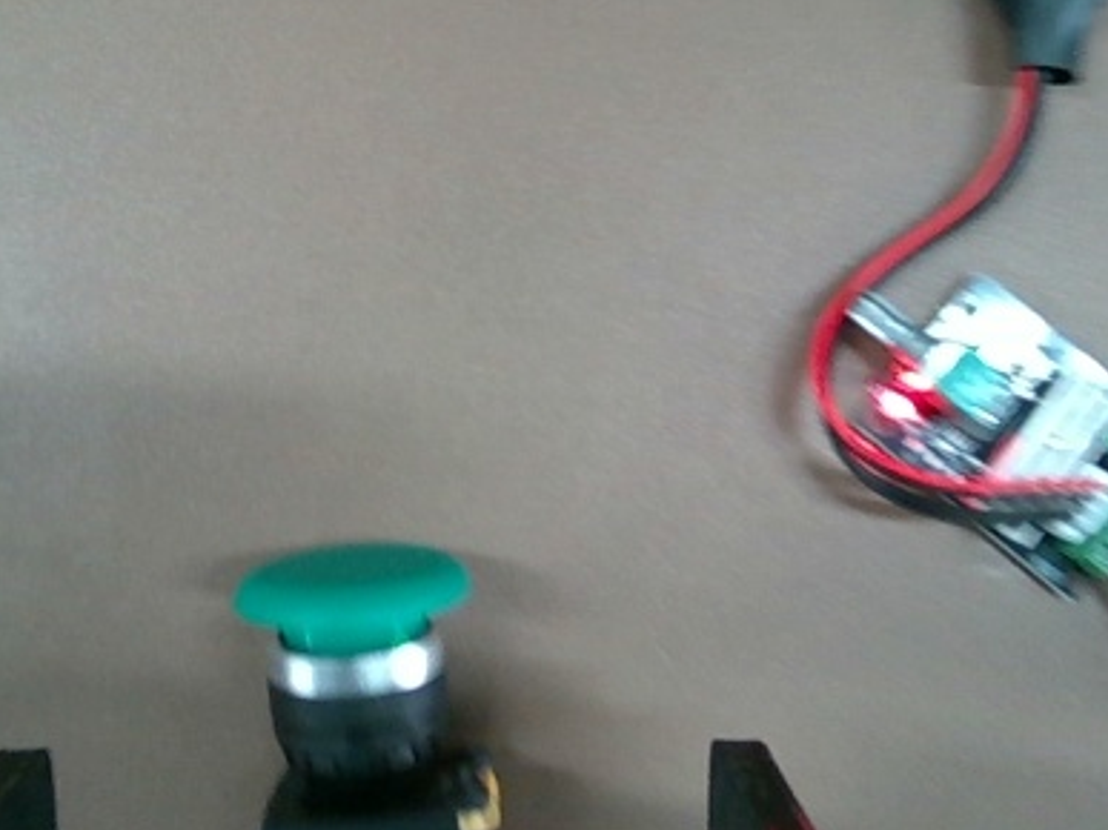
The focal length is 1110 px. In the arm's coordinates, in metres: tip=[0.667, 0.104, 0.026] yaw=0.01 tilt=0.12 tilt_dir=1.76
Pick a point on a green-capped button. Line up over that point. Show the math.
Green-capped button: at (359, 782)
Where the gripper would land: (396, 741)
Gap right in the picture ≈ -0.006 m
Gap up in the picture ≈ -0.007 m
Picture right, in the arm's axes = (cos(yaw), sin(yaw)) = (cos(0.01), sin(0.01)) = (1.000, 0.010)
Picture up, in the arm's axes = (-sin(yaw), cos(yaw)) = (-0.010, 1.000)
Move = gap right · picture right + gap up · picture up = -0.006 · (1.000, 0.010) + (-0.007) · (-0.010, 1.000) = (-0.006, -0.007) m
Goal = tip + move = (0.667, 0.104) + (-0.006, -0.007) = (0.661, 0.097) m
Distance to move = √((-0.006)² + (-0.007)²) = 0.009 m
Lined up before moving (within 0.02 m)? 0.009 < 0.02, so yes
